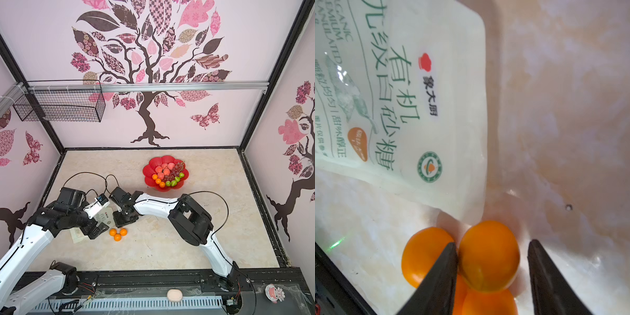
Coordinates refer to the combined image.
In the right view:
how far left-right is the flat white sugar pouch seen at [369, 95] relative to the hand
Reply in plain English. 3.3 inches left, roughly.
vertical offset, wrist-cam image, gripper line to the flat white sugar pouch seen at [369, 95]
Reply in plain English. Moving 2.5 inches up aligns it.
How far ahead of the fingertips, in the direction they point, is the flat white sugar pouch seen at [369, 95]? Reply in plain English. Approx. 2.6 inches.
